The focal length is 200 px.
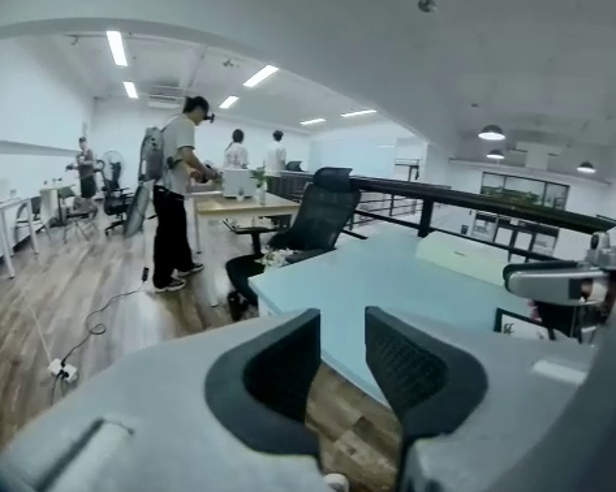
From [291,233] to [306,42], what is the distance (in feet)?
6.58

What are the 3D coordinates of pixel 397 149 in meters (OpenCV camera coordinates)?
(2.530, -2.770, 4.765)

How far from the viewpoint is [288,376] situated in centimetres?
8.6

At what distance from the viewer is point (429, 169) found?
14.451 feet

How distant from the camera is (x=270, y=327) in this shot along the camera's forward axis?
0.09 meters

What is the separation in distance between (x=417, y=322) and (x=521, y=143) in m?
6.68

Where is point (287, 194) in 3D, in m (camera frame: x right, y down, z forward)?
(-0.224, -0.526, 1.995)

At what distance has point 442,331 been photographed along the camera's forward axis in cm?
6.0

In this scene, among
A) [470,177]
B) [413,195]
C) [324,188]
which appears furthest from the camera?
[470,177]

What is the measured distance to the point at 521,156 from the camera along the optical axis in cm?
307.5

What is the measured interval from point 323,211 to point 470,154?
6007 mm

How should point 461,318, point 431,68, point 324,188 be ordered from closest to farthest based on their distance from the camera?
point 461,318 < point 324,188 < point 431,68

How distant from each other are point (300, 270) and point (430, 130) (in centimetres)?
463.3

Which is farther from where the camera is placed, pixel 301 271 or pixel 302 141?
pixel 302 141

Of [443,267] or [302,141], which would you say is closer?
[443,267]

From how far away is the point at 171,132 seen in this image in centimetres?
129.3

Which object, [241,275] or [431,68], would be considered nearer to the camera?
[241,275]

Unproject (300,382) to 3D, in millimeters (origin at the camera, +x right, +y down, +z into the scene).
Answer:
(-6, 70, 94)

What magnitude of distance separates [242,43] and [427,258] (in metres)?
2.25

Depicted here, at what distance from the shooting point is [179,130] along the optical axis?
130.3 cm

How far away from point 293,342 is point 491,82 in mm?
4610

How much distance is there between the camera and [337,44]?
59.87 inches

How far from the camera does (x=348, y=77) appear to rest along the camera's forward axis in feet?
6.21
